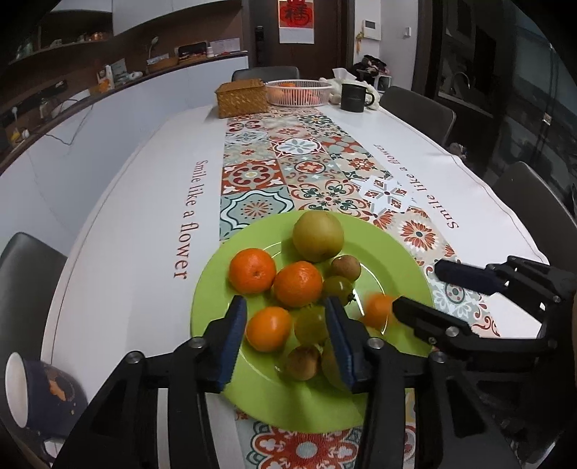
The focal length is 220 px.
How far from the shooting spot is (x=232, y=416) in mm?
133

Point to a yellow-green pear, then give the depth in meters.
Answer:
(317, 236), 0.196 meters

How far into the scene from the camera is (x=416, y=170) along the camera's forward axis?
14.59 inches

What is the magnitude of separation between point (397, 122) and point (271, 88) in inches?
17.62

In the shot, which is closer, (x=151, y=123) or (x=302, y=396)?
(x=302, y=396)

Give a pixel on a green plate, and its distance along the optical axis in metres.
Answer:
[392, 252], 0.213 metres

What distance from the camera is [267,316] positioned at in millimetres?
158

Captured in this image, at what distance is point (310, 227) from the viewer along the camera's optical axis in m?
0.198

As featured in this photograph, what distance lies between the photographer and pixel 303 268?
6.99 inches

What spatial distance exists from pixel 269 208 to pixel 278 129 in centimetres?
31.2

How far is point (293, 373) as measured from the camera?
139mm

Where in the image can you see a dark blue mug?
(39, 393)

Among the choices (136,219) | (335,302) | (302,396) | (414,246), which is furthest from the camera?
(136,219)

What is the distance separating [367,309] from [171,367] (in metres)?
0.149

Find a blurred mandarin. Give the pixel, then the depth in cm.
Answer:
(377, 310), 16.0 cm

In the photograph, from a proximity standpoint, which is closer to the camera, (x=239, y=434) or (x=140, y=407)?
(x=140, y=407)

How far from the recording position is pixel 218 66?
117.5 cm

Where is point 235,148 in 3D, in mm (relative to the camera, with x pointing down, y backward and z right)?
(-202, -426, -106)

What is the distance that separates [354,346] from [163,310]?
19.4 cm

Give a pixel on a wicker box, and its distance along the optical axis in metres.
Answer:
(242, 97), 0.561 metres

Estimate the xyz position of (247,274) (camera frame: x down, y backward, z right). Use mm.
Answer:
(24, -179, -31)

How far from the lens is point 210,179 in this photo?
35.0cm
